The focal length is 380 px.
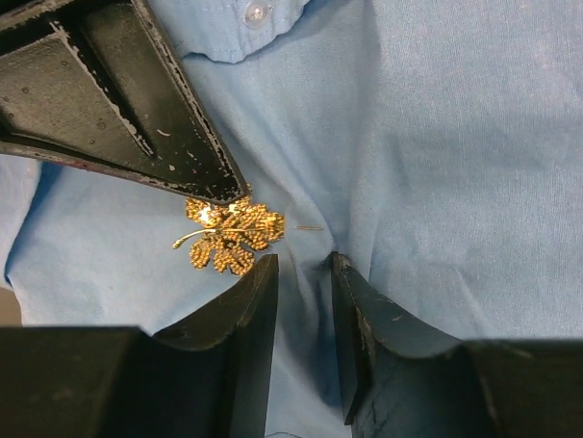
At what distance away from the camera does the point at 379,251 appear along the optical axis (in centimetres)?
13.6

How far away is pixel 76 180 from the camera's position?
0.667 ft

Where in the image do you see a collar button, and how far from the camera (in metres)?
(255,13), 0.141 metres

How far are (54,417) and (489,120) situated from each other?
0.411ft

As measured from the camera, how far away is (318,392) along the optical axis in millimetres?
155

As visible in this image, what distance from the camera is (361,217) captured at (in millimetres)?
136

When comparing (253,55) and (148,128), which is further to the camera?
(253,55)

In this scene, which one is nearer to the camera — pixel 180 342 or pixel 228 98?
pixel 180 342

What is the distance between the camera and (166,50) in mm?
113

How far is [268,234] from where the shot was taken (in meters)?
0.15

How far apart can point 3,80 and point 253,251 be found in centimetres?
9.9

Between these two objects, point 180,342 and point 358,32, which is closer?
point 180,342

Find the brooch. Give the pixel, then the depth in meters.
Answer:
(229, 235), 0.158 meters

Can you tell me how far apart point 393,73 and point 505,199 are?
0.06 m

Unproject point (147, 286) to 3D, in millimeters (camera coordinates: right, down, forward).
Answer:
(-75, 35, 198)

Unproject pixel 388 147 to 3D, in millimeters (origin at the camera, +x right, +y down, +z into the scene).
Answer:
(34, -25, 130)

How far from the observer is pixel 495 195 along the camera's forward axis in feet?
0.39

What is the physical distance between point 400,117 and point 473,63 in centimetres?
2.7

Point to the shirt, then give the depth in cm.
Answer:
[450,128], 12.1 cm

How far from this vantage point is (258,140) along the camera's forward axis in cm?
14.7
